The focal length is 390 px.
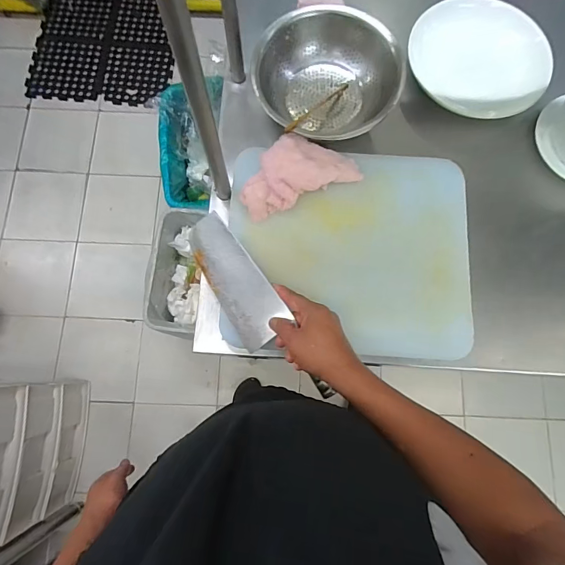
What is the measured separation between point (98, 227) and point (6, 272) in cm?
37.0

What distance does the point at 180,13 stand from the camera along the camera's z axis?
0.338 meters

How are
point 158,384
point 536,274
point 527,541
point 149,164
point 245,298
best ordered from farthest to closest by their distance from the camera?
point 149,164, point 158,384, point 536,274, point 245,298, point 527,541

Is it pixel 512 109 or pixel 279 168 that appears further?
pixel 512 109

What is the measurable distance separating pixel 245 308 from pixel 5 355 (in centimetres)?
128.4

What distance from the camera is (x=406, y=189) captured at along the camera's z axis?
2.131ft

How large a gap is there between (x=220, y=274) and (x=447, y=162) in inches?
16.62

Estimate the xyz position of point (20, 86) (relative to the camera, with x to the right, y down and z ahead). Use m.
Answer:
(-1.097, -0.821, 1.614)

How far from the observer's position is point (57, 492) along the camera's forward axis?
1191 mm

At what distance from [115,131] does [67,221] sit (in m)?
0.410

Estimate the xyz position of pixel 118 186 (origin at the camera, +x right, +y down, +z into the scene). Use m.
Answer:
(-0.660, -0.388, 1.555)

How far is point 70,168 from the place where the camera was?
5.184 feet

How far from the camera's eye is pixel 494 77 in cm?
66.2

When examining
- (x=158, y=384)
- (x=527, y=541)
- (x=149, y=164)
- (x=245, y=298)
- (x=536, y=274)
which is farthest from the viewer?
(x=149, y=164)

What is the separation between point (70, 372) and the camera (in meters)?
1.434

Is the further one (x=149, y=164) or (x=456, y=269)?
(x=149, y=164)

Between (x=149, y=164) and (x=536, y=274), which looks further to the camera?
(x=149, y=164)

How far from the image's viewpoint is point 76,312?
1469mm

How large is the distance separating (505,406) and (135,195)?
164.1cm

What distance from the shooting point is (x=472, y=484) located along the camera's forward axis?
36.3cm

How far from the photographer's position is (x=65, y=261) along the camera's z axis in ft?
4.875

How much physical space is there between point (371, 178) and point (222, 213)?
266 millimetres

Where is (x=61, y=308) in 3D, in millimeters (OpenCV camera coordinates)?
(-830, 97, 1449)
